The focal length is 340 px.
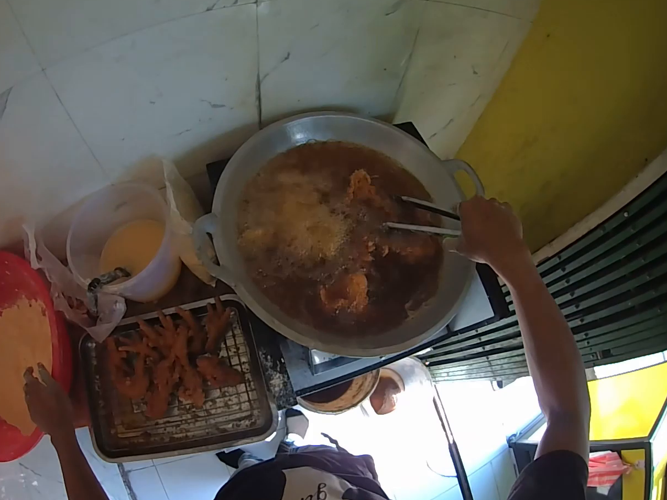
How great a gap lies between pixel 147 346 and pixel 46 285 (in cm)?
23.0

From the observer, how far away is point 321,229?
1.762ft

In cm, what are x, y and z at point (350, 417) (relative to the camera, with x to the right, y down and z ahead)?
(9.0, 65.8, 122.9)

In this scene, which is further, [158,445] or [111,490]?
[111,490]

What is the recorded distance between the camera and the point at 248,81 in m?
0.480

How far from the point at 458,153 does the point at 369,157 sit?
481 millimetres

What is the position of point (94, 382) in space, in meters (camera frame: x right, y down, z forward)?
(-0.474, 0.269, 0.521)

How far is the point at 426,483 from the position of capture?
1152 mm

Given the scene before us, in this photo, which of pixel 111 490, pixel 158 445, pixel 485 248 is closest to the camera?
pixel 485 248

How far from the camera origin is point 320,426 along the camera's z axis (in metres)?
1.202

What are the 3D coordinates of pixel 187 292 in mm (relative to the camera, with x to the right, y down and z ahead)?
(-300, 87, 651)

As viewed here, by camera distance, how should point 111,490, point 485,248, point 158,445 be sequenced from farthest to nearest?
1. point 111,490
2. point 158,445
3. point 485,248

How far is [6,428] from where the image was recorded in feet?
1.261

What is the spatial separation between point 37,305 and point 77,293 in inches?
8.30

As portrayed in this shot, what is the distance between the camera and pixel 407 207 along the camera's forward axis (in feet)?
1.965

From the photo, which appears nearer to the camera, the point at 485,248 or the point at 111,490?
the point at 485,248

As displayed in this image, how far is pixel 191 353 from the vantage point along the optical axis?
0.564 m

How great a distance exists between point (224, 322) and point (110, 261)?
281 millimetres

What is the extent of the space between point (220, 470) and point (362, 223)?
1117 millimetres

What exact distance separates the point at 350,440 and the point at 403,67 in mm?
1285

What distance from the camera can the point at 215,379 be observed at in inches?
21.60

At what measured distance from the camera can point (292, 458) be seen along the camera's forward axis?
46.9cm
